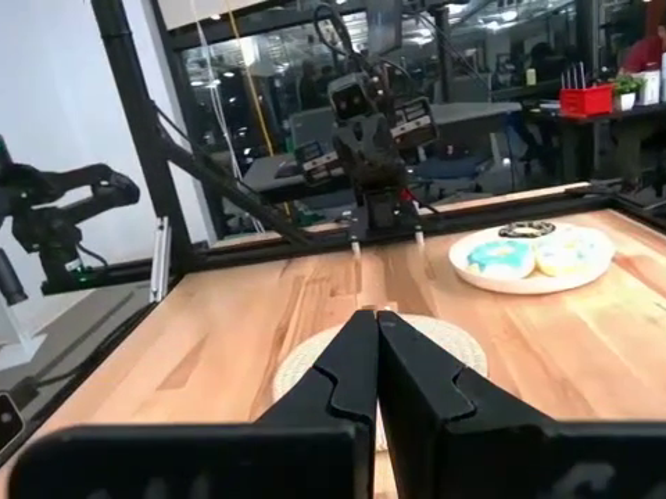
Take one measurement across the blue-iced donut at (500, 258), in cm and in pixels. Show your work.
Real size ≈ 7.6 cm
Opposite edges: (468, 259), (534, 259)
Size in pixels = 534 - 468 = 66 px
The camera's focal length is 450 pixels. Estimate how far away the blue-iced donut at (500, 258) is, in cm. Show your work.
Depth = focal length · real size / size in pixels = 450 · 7.6 / 66 = 51.8 cm
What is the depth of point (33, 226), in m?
0.790
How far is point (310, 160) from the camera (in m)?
0.605
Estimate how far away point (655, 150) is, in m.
2.649
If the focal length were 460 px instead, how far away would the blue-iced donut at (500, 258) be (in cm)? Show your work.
Depth = focal length · real size / size in pixels = 460 · 7.6 / 66 = 53.0 cm
